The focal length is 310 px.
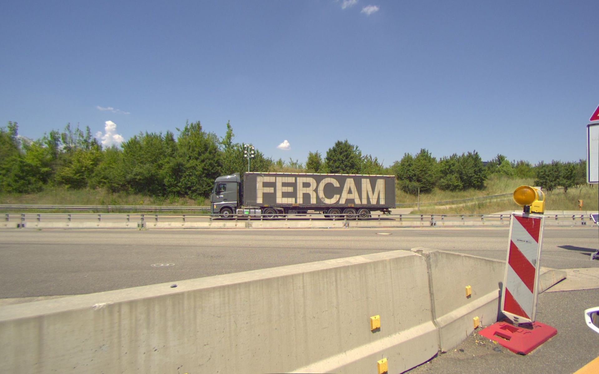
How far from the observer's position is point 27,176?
3671cm

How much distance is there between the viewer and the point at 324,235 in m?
12.7

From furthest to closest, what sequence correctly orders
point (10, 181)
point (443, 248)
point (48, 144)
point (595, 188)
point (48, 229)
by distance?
point (595, 188), point (48, 144), point (10, 181), point (48, 229), point (443, 248)

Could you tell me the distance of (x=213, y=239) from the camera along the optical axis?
10.6 m

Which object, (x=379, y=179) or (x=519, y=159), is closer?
(x=379, y=179)

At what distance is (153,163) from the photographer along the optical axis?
38.2m

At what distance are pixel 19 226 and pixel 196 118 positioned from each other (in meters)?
29.0

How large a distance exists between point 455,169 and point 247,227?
5680cm

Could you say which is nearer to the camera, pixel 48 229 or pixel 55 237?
pixel 55 237

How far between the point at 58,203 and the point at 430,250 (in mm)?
37973

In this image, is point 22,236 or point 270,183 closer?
point 22,236

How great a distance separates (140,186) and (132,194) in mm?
1357

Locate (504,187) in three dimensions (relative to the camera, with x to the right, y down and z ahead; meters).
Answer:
(44.51, -0.43, 67.32)

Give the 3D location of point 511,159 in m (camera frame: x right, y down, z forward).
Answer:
(54.11, -7.46, 79.43)

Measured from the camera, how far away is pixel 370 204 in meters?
28.2

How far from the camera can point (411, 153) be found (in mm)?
60204

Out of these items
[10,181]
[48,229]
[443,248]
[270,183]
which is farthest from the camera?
[10,181]

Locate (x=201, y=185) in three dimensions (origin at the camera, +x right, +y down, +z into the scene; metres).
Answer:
(-12.77, -0.39, 39.00)

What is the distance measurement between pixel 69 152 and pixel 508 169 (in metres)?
87.7

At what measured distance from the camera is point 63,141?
4130 centimetres

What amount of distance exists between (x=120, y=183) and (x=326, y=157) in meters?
31.0

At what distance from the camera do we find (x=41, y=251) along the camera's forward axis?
25.5 ft

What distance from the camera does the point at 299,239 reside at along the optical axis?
36.7 ft
